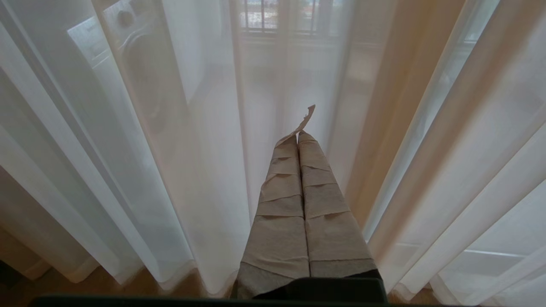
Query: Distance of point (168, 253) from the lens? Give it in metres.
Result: 0.982
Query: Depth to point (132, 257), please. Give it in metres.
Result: 1.077
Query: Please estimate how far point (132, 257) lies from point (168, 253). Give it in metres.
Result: 0.210
